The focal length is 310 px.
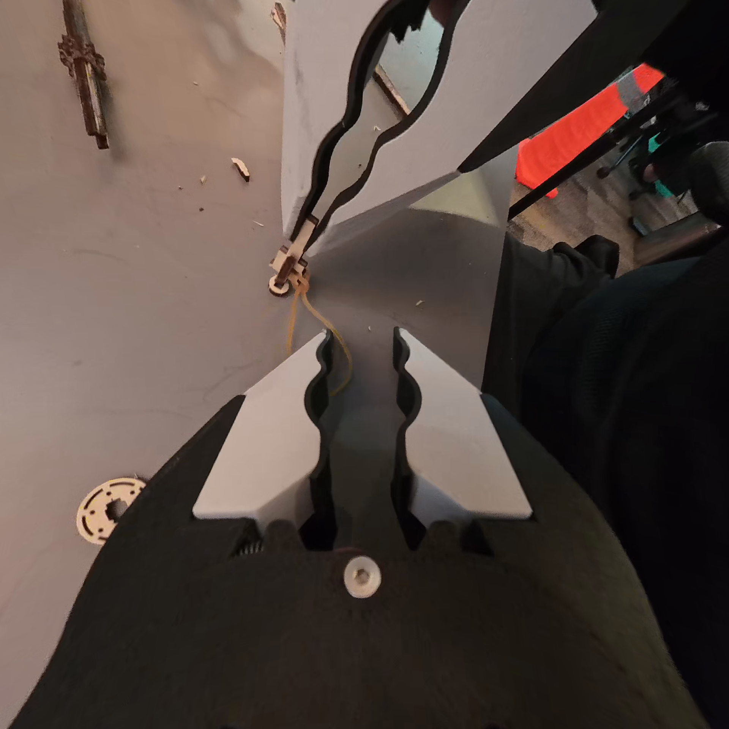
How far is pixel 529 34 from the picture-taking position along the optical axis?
0.242ft

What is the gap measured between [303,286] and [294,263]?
16 mm

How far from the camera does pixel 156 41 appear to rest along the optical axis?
0.15 meters

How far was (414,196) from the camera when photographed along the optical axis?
0.338 feet

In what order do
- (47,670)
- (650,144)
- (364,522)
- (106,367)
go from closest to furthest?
1. (47,670)
2. (106,367)
3. (364,522)
4. (650,144)

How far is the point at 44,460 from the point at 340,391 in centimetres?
10.9

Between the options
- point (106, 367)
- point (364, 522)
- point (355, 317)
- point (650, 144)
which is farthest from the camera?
point (650, 144)

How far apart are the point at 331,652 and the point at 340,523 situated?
4.05 inches

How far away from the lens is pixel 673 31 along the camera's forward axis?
0.15 metres

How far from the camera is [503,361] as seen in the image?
21.6 cm

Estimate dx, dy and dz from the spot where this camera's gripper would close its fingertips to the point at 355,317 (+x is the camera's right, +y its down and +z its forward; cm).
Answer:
(-0.5, -1.0, 1.5)

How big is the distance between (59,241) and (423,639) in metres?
0.17

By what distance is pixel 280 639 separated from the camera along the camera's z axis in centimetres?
4.3

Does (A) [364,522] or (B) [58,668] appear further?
(A) [364,522]

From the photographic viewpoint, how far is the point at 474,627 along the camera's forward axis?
0.04 meters

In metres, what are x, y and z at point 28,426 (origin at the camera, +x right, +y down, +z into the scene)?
(-0.111, 0.020, 0.101)

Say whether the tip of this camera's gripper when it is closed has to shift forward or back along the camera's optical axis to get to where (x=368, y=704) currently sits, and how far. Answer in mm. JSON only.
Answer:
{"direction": "back", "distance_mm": 114}

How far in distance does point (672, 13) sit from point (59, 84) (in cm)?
20.6

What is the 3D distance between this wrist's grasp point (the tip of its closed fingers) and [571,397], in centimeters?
13.0

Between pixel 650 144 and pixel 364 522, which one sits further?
pixel 650 144

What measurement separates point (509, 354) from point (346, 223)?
16.3 centimetres

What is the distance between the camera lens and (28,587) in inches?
3.67

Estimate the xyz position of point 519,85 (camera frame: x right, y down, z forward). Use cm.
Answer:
(4.0, -7.3, 8.0)

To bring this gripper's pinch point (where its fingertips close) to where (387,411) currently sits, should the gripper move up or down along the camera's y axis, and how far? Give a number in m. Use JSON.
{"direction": "down", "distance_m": 0.040}

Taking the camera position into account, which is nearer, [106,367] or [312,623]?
[312,623]

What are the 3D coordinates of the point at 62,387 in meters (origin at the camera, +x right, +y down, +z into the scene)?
(-0.105, 0.008, 0.107)

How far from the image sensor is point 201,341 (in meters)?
0.13
